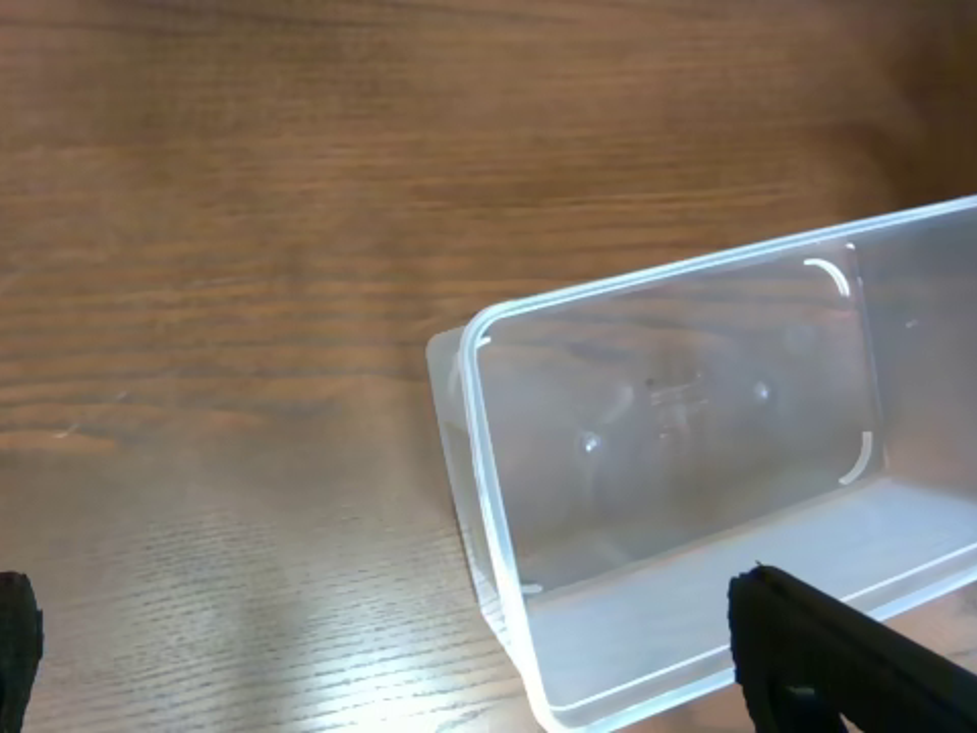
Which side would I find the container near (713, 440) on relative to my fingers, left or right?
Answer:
Right!
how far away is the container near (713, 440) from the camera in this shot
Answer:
Roughly 15.7in.
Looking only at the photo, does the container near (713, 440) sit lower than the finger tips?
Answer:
No.
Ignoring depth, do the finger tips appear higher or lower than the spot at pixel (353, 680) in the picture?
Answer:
Higher.
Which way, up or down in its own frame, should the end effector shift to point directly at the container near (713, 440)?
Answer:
Down.
